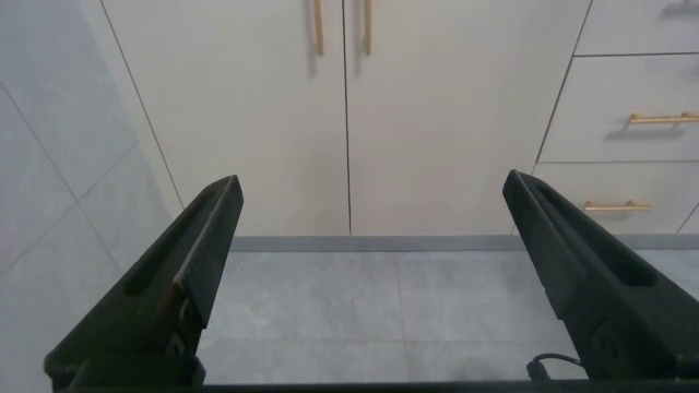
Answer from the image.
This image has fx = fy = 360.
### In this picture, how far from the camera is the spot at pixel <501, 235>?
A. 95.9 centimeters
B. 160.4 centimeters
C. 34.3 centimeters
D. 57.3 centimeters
A

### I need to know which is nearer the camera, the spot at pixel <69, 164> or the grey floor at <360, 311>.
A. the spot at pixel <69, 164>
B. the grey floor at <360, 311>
A

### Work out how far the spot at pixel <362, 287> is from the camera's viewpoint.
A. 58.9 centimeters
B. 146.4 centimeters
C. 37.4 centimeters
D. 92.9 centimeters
D

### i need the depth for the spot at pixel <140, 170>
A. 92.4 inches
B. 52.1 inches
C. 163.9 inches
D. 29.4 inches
D

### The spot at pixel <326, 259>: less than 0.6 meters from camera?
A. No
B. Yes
A

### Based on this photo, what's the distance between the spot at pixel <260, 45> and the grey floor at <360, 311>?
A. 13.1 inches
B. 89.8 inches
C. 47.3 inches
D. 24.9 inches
D

